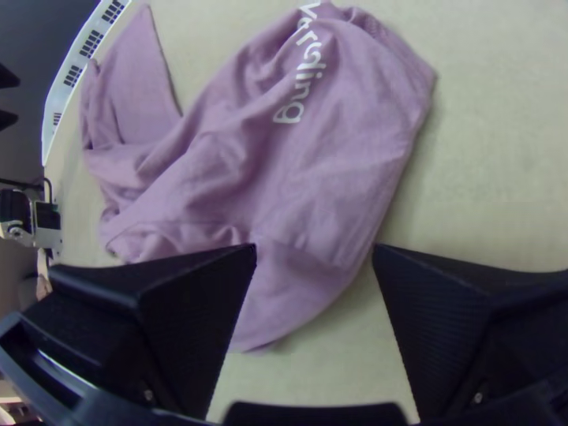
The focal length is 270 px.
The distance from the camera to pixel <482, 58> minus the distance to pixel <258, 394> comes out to -59 millimeters.
